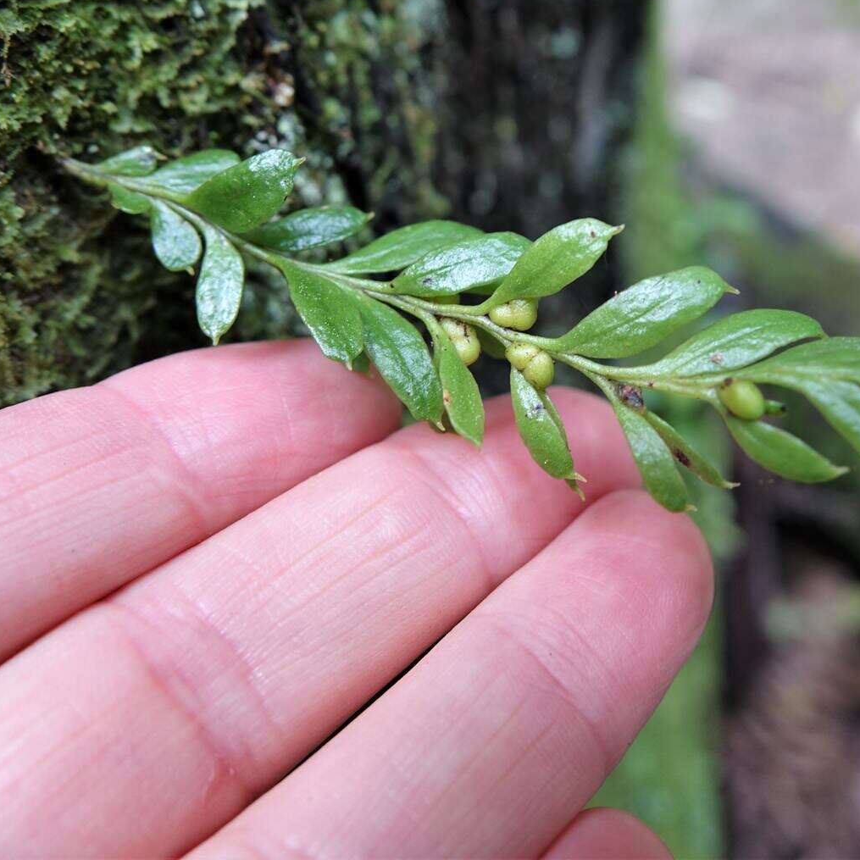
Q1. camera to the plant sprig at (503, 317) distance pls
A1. It's 0.105 metres away.

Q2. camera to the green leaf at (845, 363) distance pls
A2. It's 0.096 metres away.

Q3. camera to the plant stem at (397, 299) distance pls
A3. It's 0.110 metres away.

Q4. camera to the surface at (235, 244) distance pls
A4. It's 0.111 metres away.

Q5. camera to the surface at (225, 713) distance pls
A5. It's 0.106 metres away.

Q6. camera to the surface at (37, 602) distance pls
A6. It's 0.103 metres away.

